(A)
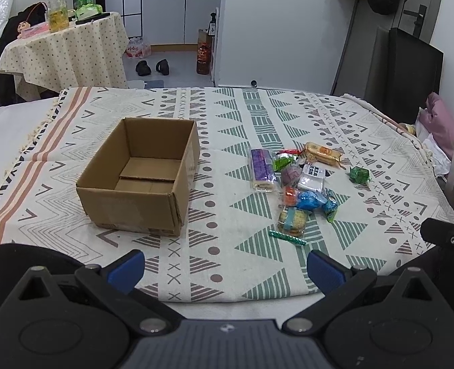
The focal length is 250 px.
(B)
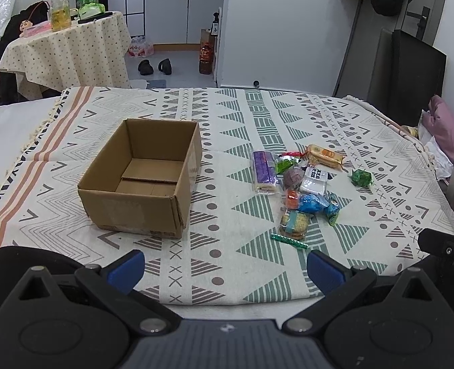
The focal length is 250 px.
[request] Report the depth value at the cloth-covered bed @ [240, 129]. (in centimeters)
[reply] 64.2
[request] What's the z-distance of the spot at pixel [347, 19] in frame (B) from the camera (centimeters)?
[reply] 136.5
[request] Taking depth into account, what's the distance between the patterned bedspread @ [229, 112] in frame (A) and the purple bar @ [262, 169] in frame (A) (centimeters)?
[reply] 28.8
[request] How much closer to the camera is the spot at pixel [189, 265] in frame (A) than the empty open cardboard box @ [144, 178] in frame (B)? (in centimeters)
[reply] 11.0
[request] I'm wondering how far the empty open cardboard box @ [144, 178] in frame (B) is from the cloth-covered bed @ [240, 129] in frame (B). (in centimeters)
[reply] 29.4
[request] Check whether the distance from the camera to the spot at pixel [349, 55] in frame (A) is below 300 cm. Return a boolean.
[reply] True
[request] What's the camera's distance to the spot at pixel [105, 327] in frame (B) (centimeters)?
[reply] 5.3
